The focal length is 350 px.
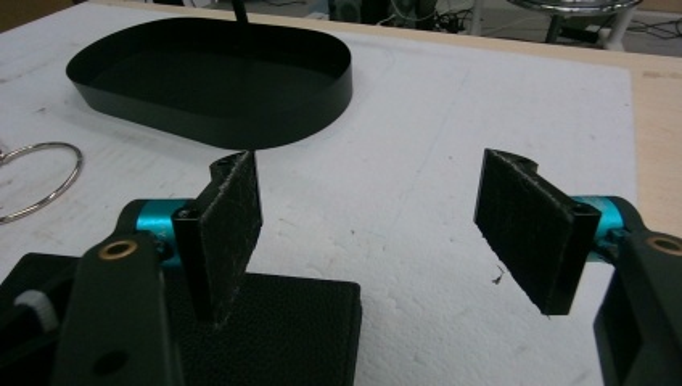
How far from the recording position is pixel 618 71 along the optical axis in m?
0.297

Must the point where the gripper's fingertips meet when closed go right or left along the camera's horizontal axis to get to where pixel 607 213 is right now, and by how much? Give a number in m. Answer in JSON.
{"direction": "right", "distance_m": 0.053}

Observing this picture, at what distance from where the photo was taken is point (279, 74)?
1.149 feet

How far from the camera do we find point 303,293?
157 millimetres

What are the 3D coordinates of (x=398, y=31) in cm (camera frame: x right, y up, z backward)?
(7.0, 19.5, -41.8)

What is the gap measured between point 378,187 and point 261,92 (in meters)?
0.169

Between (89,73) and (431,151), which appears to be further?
(89,73)

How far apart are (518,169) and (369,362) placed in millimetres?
105

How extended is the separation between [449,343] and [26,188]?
309 millimetres

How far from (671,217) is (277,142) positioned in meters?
0.246

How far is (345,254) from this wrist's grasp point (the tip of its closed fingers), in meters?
0.084

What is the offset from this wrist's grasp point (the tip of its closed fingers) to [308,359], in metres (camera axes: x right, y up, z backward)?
(-0.022, -0.057, -0.025)

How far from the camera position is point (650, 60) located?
12.49 inches

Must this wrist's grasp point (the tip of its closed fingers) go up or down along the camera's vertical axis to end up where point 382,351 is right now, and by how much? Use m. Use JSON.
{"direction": "down", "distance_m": 0.062}

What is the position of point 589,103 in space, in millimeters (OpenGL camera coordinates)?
(191, 69, -266)

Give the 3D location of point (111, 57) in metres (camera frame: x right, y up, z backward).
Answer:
(-0.255, 0.153, -0.387)

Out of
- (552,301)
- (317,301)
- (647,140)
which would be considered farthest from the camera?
(647,140)

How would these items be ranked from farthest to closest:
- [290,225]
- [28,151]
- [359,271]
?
1. [28,151]
2. [290,225]
3. [359,271]

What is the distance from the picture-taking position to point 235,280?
93mm

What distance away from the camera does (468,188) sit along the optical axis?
8.50 inches

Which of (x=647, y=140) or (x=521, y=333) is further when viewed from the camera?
(x=647, y=140)

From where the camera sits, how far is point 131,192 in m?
0.245

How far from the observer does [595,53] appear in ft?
1.123

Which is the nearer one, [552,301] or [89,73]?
[552,301]

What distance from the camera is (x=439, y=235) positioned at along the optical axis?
0.194 metres

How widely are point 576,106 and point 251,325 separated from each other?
276 mm

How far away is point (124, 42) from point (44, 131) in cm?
14.1
